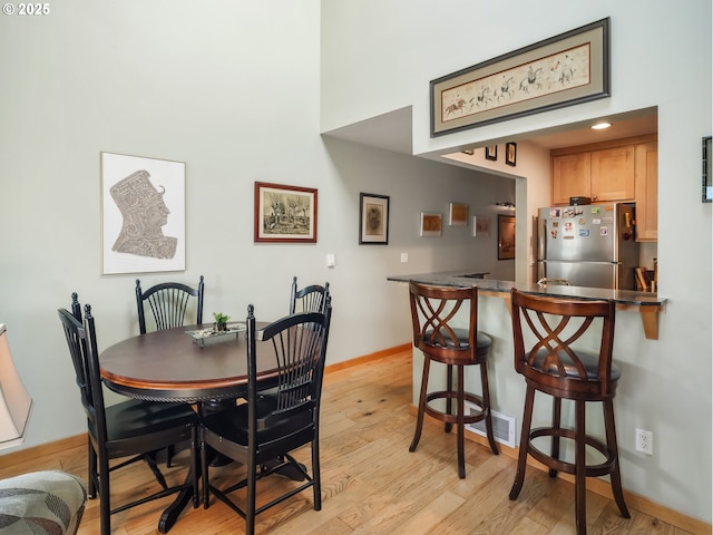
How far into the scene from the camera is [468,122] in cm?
251

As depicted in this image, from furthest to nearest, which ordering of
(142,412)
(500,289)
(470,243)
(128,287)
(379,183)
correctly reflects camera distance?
(470,243) → (379,183) → (128,287) → (500,289) → (142,412)

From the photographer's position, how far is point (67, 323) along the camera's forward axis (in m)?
1.69

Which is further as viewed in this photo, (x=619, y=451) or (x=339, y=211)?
(x=339, y=211)

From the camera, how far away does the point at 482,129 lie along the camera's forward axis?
2.48m

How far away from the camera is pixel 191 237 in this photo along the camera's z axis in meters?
2.98

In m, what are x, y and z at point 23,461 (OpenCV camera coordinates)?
(-1.98, 1.16, 2.36)

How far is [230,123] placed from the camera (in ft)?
10.3

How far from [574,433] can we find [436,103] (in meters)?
2.13

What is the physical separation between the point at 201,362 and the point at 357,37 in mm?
2834

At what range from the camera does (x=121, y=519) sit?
186 centimetres

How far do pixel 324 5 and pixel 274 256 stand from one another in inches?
90.7

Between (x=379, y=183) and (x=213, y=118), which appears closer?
(x=213, y=118)

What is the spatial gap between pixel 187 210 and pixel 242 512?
207cm

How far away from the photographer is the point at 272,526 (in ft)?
5.95

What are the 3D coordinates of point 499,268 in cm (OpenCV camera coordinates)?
(218, 1, 605)

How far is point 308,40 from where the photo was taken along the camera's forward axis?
3.57 metres

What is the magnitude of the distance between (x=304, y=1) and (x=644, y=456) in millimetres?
4090

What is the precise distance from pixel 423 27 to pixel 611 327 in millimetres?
2300

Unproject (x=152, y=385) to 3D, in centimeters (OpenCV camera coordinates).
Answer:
(-81, 47, 158)

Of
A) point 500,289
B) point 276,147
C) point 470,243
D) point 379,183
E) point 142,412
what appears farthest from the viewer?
point 470,243

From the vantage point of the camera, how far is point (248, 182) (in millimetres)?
3266

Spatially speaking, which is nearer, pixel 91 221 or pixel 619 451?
pixel 619 451
